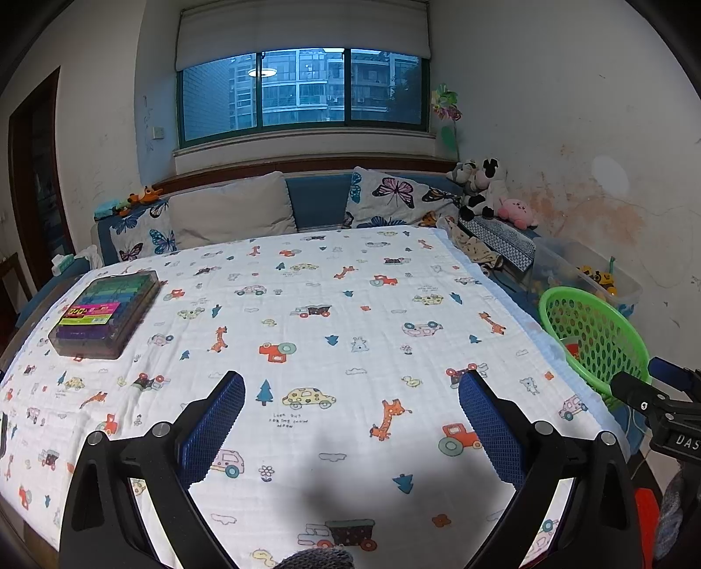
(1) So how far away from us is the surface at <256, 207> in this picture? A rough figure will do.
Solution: It's 111 cm away.
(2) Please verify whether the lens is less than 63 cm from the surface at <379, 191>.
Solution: nope
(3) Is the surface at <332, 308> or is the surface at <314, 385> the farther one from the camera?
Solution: The surface at <332, 308>.
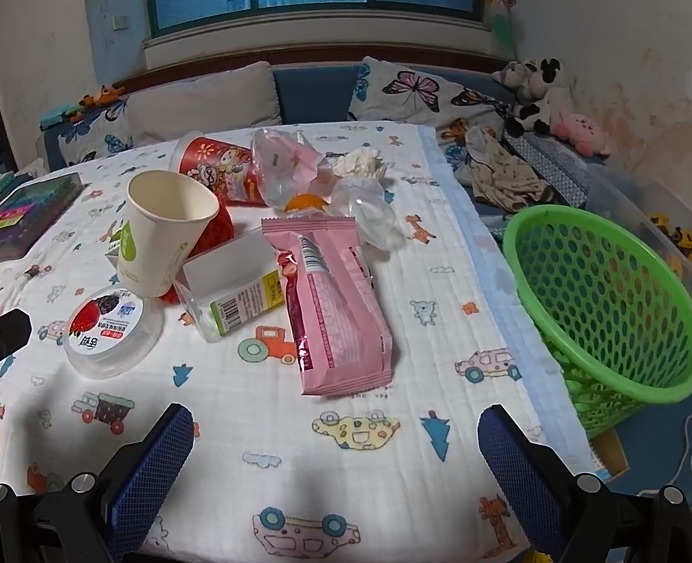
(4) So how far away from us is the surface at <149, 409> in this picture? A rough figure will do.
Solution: It's 20 cm away.
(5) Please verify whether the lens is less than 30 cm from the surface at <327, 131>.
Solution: nope
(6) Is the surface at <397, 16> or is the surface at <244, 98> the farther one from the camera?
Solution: The surface at <397, 16>.
